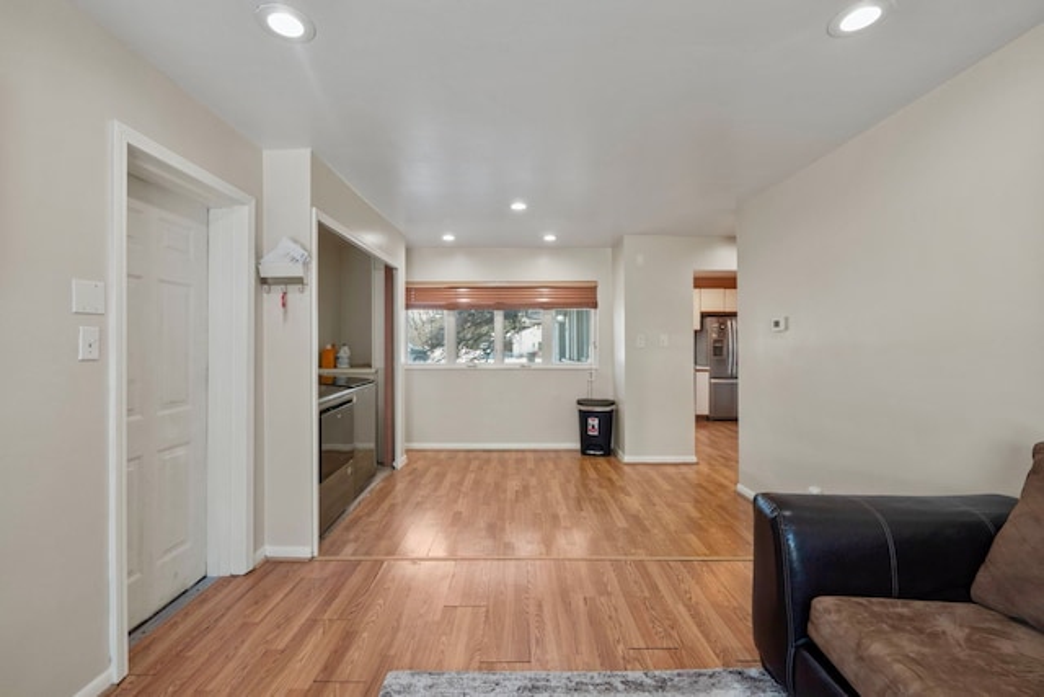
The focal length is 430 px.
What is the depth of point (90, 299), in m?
1.477
